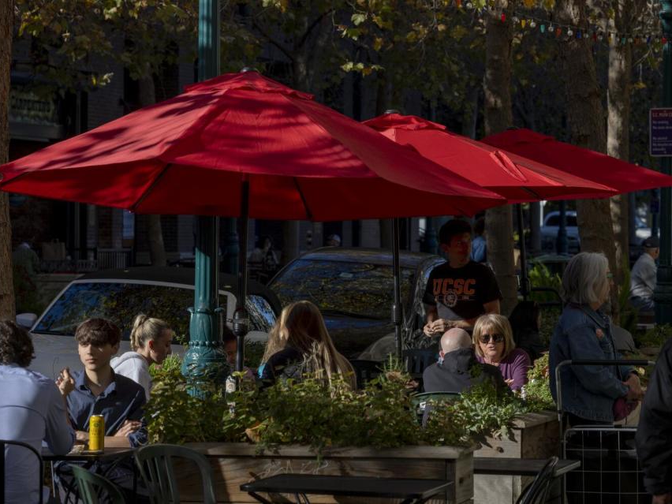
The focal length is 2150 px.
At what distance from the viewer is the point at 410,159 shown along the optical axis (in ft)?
37.0

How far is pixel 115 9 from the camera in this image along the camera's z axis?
26.5 metres

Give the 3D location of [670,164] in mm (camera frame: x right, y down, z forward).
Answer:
(4358, -1140, 28004)

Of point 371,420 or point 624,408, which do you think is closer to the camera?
point 371,420

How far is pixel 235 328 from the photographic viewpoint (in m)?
12.1

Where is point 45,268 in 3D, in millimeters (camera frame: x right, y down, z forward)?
(-5896, 336, 43544)

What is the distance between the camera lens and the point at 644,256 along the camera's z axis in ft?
104

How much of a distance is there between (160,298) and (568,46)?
7216 millimetres

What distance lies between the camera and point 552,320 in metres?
24.5

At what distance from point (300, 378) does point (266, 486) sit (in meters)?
2.81

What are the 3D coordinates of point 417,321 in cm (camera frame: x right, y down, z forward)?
(76, 64, 1989)

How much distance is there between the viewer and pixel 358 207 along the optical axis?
1459 centimetres

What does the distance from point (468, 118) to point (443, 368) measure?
4271cm

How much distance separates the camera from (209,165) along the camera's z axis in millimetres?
9922

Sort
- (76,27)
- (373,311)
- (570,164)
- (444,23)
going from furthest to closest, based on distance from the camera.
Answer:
1. (444,23)
2. (76,27)
3. (373,311)
4. (570,164)

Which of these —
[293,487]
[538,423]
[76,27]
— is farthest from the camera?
[76,27]

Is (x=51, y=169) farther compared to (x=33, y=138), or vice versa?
(x=33, y=138)

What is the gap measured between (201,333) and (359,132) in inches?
62.2

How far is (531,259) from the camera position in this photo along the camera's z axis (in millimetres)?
42221

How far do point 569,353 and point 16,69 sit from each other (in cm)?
3196

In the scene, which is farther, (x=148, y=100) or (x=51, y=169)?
(x=148, y=100)

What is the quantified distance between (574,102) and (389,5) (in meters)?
4.50

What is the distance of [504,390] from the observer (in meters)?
12.8
